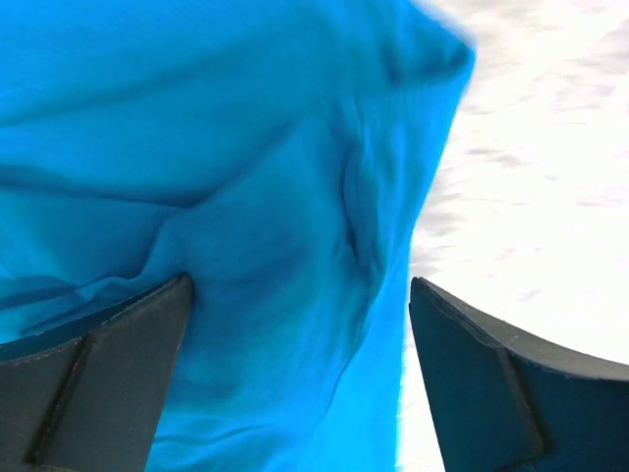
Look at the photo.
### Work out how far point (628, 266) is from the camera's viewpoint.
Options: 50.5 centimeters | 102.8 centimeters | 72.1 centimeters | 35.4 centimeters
35.4 centimeters

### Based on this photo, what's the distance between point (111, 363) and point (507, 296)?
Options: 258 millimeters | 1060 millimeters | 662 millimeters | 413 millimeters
258 millimeters

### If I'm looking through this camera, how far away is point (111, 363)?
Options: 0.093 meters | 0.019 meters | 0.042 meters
0.093 meters

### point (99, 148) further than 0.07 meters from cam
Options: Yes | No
Yes

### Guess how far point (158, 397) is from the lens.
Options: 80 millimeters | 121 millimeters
121 millimeters

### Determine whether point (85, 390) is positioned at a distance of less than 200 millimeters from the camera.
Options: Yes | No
Yes

